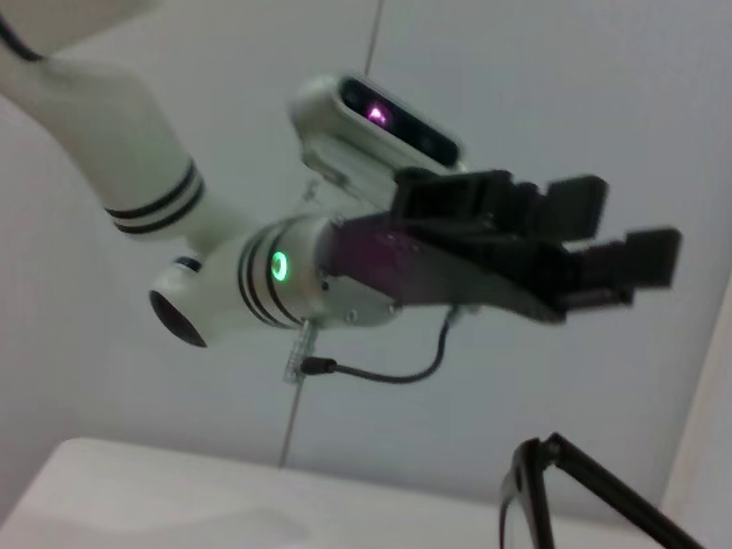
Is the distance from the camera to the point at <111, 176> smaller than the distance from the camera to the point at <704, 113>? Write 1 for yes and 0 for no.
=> 1
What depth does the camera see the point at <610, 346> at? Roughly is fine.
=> 807 mm.
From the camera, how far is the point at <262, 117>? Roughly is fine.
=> 724 mm.
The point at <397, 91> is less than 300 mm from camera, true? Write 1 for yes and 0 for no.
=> 0
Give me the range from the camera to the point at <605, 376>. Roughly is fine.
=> 812 mm.
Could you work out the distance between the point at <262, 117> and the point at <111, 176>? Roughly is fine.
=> 297 mm.
